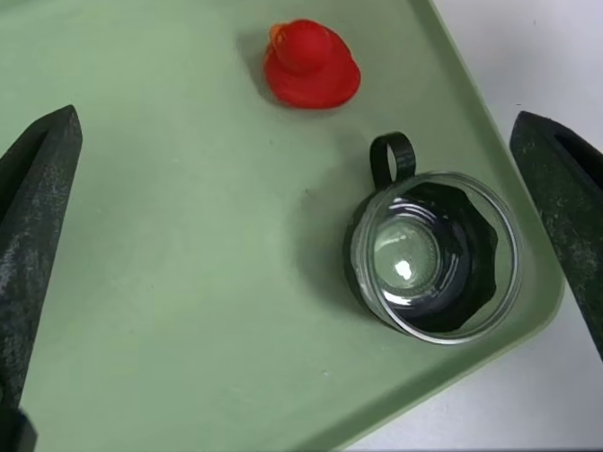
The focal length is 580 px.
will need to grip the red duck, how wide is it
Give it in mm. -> 48
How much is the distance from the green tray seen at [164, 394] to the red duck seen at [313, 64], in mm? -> 171
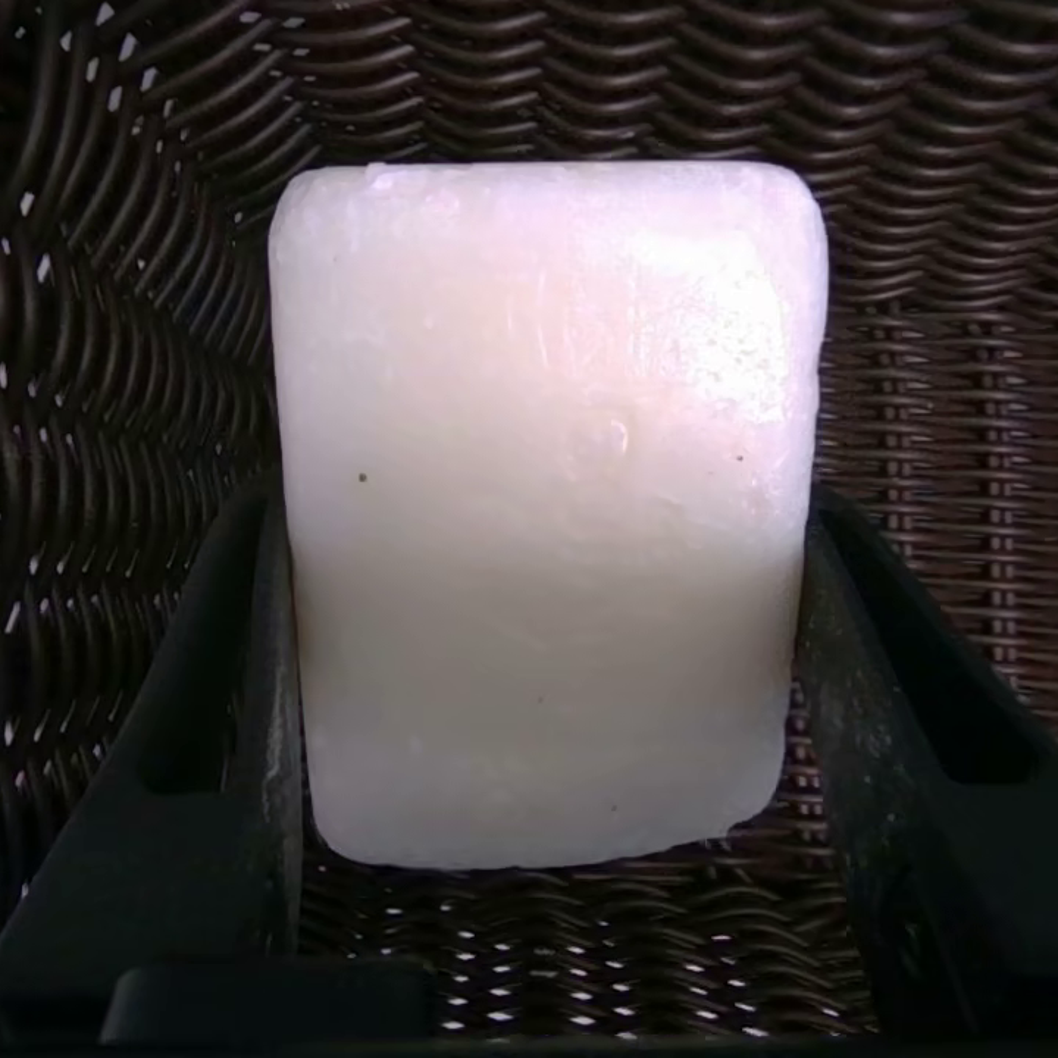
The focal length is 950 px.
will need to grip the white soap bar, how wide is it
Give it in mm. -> 63
